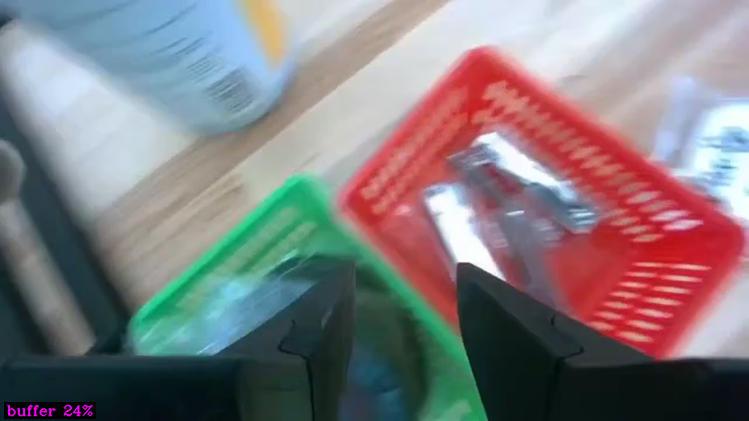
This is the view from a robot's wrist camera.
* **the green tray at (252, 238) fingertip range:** 10.8 centimeters
